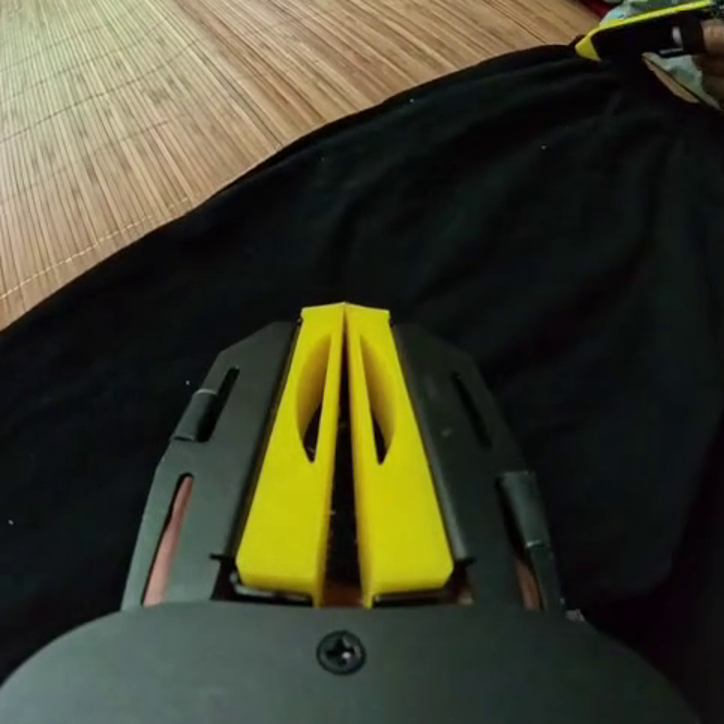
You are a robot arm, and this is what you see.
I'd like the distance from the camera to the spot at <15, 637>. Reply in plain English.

Maybe 11.6 cm.

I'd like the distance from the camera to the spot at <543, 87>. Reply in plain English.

Maybe 24.8 cm.

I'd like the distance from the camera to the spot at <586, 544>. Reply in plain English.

Maybe 14.0 cm.

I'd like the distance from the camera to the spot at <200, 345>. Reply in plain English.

Maybe 16.6 cm.

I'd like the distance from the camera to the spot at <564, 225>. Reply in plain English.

Maybe 20.6 cm.

